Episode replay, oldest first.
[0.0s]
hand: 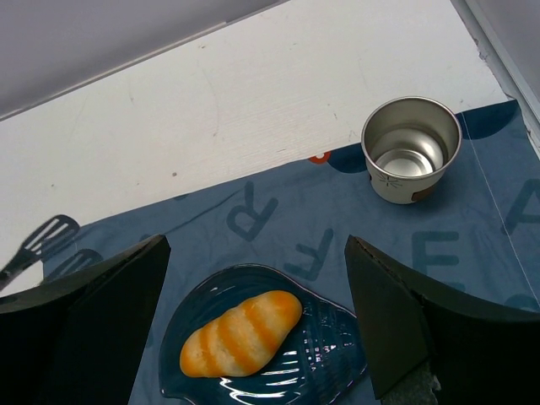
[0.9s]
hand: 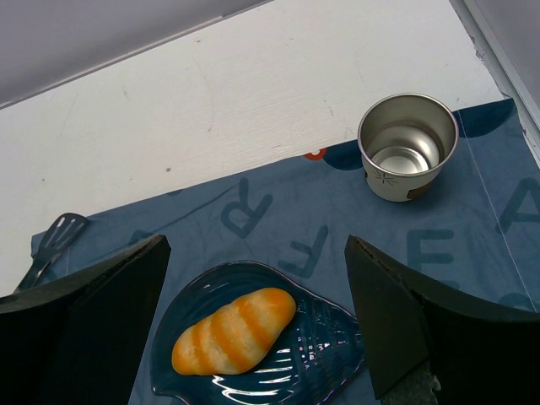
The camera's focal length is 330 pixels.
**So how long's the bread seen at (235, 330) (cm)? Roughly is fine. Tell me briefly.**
The actual length of the bread seen at (235, 330) is close to 13 cm.

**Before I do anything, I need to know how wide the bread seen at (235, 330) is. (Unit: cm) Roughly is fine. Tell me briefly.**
To fit around the bread seen at (235, 330), the fingers should spread 6 cm.

